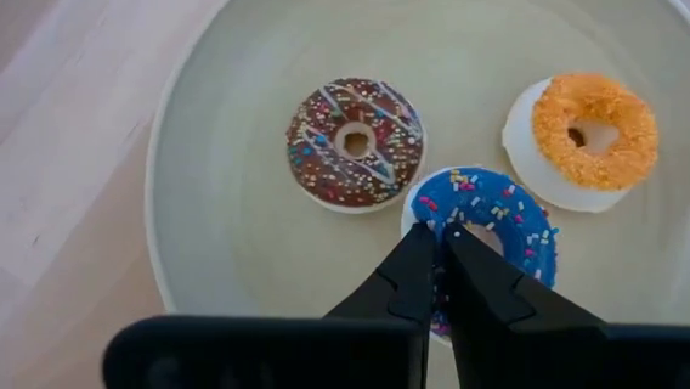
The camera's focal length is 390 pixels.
Teleop here, how wide is the brown sprinkled donut near [355, 176] so I can set the jaws, in metres? Digits only.
0.04
Give the depth of the blue sprinkled donut near [474, 196] relative to the camera. Use metres. Digits only.
0.11
Tell me the distance between the orange donut near [584, 96] and the blue sprinkled donut near [474, 196]. Use metres. Digits only.
0.06
How wide does the hand have to open to take the orange donut near [584, 96], in metres? Digits only.
0.04
